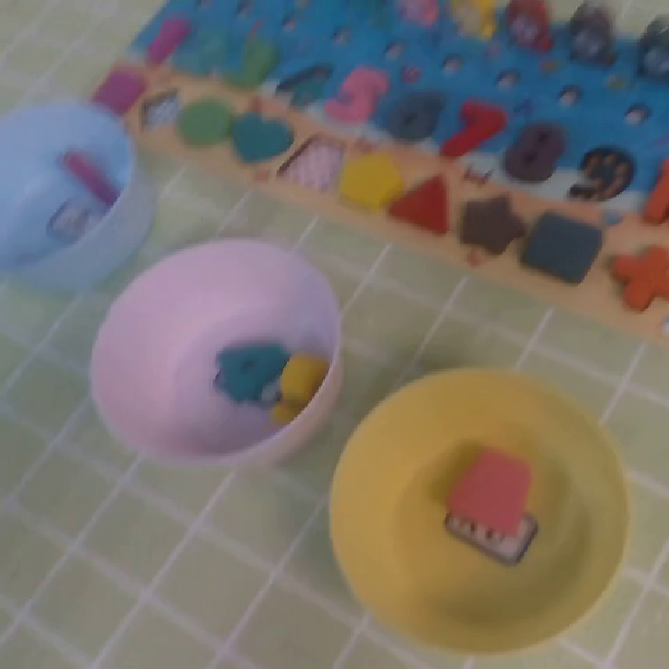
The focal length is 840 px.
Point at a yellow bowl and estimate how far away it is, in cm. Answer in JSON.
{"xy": [406, 475], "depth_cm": 38.6}
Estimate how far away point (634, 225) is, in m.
0.426
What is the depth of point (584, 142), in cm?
45.8
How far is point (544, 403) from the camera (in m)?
0.357
